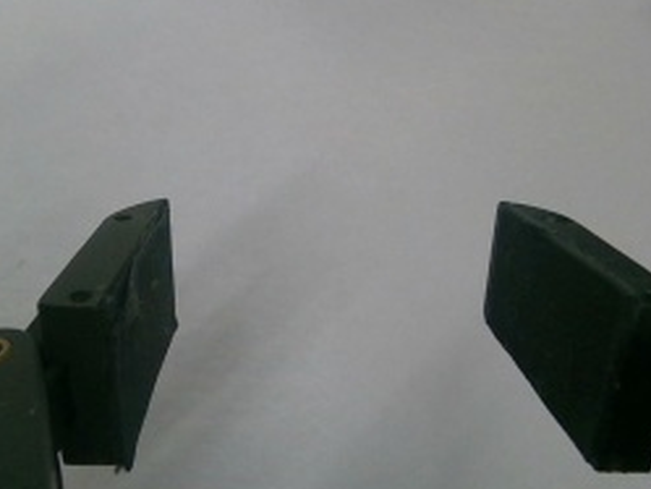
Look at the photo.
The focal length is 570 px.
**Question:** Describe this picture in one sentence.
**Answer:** Two dark gripper fingers, spread apart, reach in from the left and right over a plain, pale surface with faint shadows and nothing on it.

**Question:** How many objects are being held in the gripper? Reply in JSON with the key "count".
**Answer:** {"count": 0}

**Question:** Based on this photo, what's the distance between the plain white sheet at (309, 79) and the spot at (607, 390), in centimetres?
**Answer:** 14.1 centimetres

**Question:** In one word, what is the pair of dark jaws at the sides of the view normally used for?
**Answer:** Gripping

